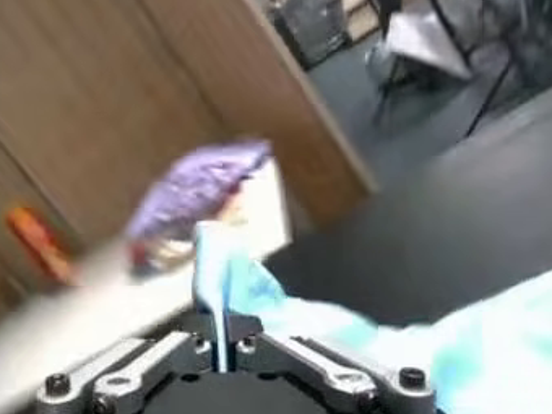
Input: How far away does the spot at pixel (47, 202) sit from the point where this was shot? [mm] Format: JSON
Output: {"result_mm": 1105}
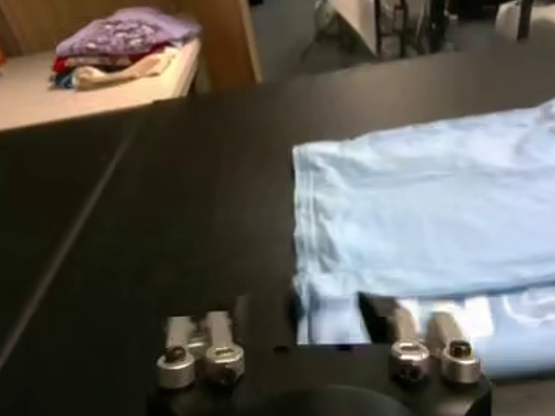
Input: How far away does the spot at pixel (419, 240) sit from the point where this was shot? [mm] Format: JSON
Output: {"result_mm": 321}
